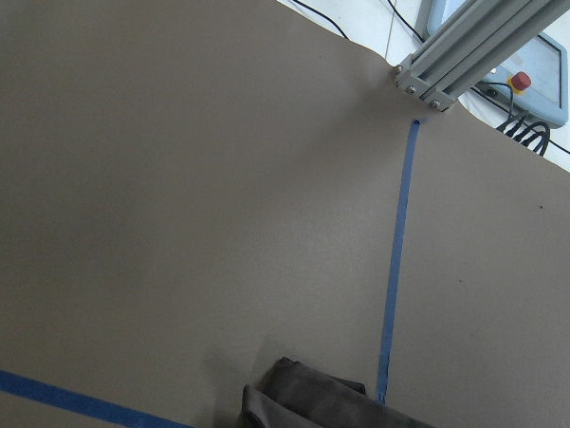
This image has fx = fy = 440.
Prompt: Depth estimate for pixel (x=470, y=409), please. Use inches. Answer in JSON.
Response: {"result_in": 14.5}

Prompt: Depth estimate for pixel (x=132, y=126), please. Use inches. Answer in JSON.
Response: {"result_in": 13.2}

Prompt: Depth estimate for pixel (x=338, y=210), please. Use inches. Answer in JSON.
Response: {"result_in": 15.3}

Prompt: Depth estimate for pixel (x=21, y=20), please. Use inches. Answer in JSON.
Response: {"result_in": 13.0}

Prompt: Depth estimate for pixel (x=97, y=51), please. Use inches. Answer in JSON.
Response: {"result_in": 13.7}

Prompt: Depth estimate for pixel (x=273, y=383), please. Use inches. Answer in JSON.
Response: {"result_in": 12.1}

